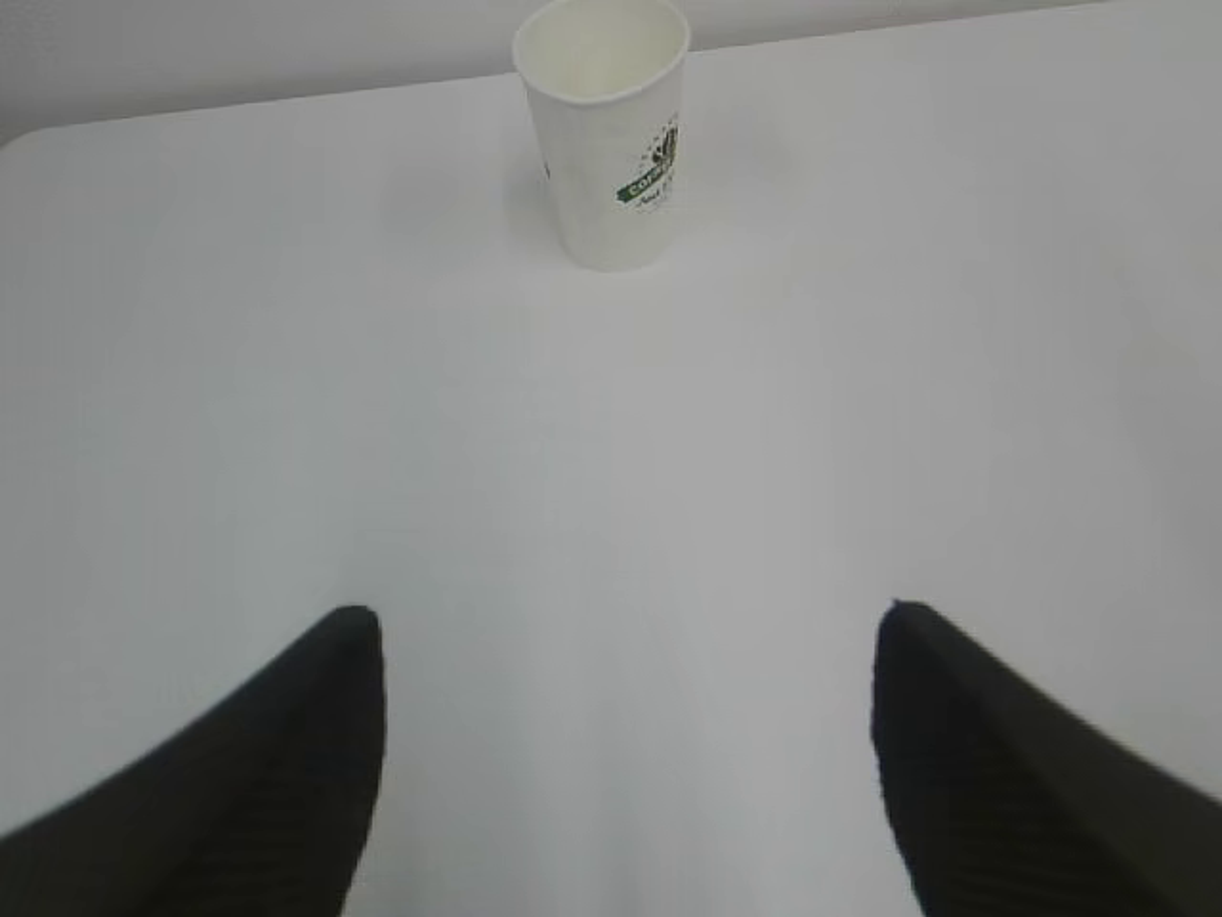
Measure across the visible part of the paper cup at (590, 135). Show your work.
True size ≈ 6.8 cm
Endpoints: (537, 135), (678, 135)
Size in the image = 678 - 537 = 141 px
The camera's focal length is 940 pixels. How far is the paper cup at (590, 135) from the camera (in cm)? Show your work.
Depth = focal length · true size / size in the image = 940 · 6.8 / 141 = 45.3 cm
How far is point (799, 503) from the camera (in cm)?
40.4
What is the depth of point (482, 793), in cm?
33.9
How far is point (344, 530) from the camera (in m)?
0.413
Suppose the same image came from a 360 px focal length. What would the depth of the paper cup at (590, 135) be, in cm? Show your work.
Depth = focal length · true size / size in the image = 360 · 6.8 / 141 = 17.4 cm
